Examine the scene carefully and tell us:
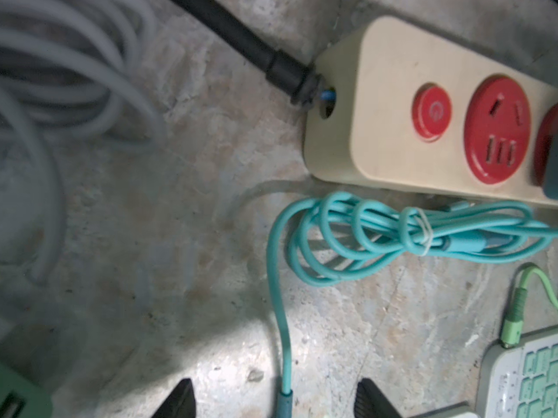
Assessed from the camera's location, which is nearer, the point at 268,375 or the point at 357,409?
the point at 357,409

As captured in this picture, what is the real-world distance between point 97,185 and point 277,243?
0.06 metres

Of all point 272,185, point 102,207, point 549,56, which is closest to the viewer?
point 102,207

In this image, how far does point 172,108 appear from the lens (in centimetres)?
9.4

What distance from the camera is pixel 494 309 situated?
0.571 ft

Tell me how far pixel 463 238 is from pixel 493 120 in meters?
0.05

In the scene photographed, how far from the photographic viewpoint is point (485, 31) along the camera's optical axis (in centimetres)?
14.7

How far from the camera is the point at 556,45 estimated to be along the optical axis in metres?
0.17

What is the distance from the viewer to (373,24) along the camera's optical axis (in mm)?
89

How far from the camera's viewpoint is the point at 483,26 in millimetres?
146

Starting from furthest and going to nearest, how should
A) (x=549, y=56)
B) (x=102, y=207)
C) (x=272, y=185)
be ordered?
(x=549, y=56) → (x=272, y=185) → (x=102, y=207)

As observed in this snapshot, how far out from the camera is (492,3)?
14.7 cm

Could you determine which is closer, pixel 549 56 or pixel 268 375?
pixel 268 375

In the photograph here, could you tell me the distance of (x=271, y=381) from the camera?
118mm

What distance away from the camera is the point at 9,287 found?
0.08 metres

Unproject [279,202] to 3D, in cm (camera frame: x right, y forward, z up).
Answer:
(0.0, 11.2, 0.2)

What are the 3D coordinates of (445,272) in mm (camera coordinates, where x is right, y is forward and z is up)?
(87, 153, -31)

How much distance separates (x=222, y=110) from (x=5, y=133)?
0.06 m

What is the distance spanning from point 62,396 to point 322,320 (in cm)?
9.5

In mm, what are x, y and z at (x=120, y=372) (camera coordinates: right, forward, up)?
(-53, 95, -51)

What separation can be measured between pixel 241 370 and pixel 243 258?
0.140 ft

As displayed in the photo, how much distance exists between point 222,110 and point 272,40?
0.03m

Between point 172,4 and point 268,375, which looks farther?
point 268,375
